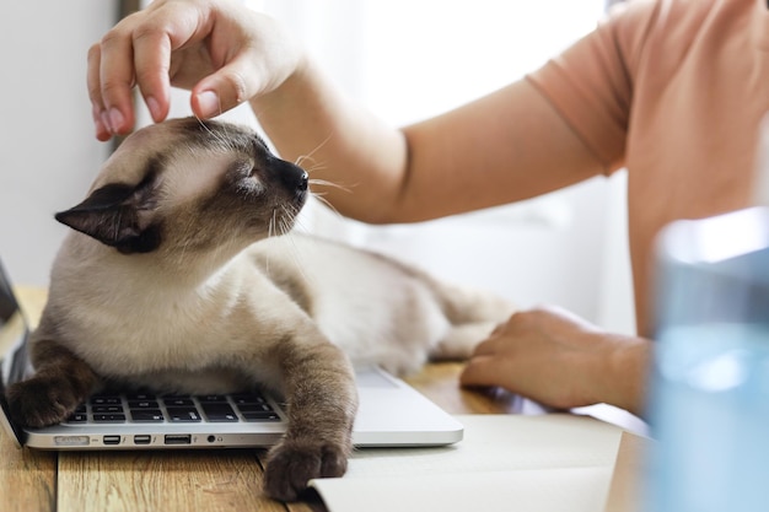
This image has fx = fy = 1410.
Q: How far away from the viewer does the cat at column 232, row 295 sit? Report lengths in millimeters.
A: 930
